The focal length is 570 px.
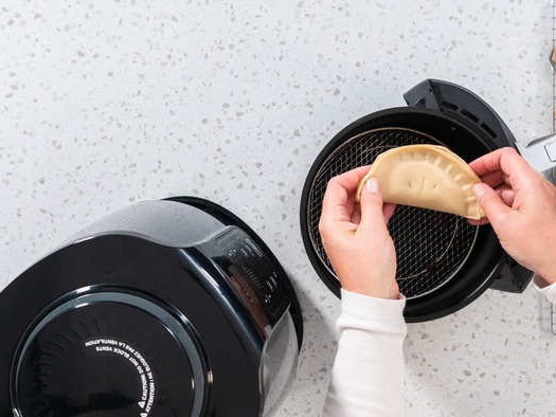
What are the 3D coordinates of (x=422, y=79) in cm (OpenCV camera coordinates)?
(20, -18, 77)

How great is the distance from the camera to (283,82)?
31.0 inches

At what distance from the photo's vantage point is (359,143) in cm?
70

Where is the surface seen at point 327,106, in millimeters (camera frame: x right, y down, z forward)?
(70, -142, 784)

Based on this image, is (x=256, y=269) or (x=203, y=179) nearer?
(x=256, y=269)

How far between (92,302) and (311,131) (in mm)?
398

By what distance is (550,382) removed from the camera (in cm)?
77

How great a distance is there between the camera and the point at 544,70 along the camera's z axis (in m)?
0.75

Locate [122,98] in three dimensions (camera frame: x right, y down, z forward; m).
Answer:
(-0.21, -0.15, 0.81)

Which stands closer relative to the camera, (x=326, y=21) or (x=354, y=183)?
(x=354, y=183)

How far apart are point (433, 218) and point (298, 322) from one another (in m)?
0.23

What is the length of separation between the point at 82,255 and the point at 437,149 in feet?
1.22

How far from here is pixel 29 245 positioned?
833 millimetres

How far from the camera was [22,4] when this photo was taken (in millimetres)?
819

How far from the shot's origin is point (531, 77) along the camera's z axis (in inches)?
29.7

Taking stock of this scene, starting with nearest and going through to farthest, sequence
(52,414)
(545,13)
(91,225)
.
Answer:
(52,414) → (91,225) → (545,13)

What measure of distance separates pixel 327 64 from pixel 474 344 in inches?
17.5

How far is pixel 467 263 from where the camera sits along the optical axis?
0.69 metres

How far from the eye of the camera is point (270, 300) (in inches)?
23.5

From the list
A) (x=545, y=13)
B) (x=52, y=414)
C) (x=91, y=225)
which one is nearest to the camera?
(x=52, y=414)

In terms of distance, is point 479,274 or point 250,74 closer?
point 479,274

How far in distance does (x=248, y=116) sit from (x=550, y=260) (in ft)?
1.44

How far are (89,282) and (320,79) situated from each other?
0.43 metres
